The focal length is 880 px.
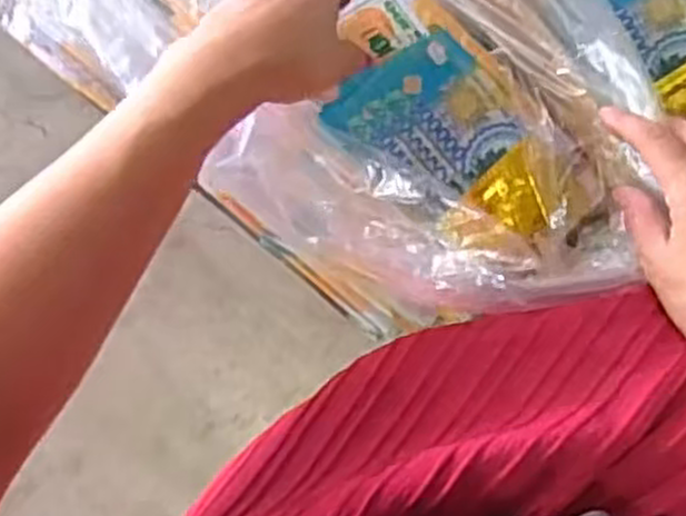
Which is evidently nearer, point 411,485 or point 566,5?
point 411,485

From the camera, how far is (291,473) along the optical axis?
407 millimetres

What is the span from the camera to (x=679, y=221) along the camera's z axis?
0.431 meters

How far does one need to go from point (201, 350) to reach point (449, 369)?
15.81 inches

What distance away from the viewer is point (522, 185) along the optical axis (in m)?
0.544

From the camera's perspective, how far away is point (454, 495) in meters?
0.367

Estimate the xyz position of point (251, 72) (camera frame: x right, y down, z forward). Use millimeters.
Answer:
(-42, -87, 410)

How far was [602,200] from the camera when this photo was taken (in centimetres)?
52.5

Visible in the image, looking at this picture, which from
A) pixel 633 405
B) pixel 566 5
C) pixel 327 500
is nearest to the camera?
pixel 327 500

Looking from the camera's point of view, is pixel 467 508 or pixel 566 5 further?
pixel 566 5

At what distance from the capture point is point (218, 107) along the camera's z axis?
403 mm

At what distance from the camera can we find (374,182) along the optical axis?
0.533m

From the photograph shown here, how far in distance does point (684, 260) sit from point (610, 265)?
0.049m

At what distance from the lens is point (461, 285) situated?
46.2cm

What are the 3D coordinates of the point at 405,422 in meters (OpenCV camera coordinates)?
(0.029, 0.074, 0.415)

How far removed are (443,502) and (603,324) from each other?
13.0 cm

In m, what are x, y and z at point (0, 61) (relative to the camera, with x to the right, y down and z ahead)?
(-0.324, -0.187, 0.839)

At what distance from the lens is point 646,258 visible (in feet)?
1.481

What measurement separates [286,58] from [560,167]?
204 millimetres

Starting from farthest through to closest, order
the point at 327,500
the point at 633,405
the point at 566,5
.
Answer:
the point at 566,5
the point at 633,405
the point at 327,500

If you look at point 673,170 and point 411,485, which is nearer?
point 411,485

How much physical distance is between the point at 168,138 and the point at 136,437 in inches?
19.13
